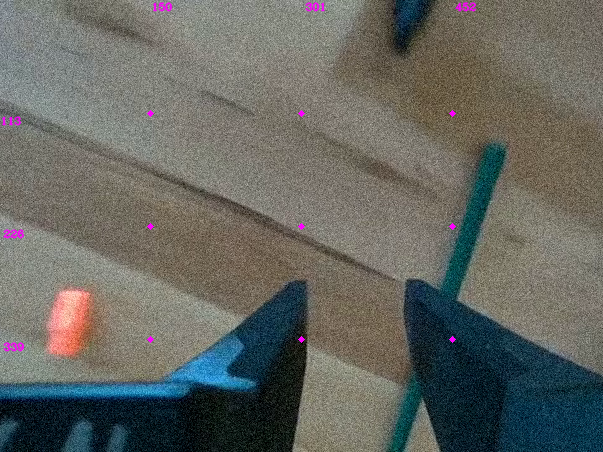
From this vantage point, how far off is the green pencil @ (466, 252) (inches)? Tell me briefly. 6.3 inches from the camera.
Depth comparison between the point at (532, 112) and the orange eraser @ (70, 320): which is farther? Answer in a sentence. My answer is the orange eraser @ (70, 320).
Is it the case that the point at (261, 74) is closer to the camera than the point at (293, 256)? Yes.
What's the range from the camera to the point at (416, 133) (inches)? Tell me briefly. Around 5.7 inches.
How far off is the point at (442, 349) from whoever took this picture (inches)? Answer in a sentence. The point at (442, 349) sits about 3.1 inches away.
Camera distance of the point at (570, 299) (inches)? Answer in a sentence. I'd estimate 6.5 inches.
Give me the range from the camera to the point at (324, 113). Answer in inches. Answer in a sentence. It's about 5.7 inches away.
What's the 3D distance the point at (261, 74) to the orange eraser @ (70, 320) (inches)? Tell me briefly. About 4.9 inches, straight-line.
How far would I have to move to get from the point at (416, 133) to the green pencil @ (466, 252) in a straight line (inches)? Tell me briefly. approx 2.1 inches
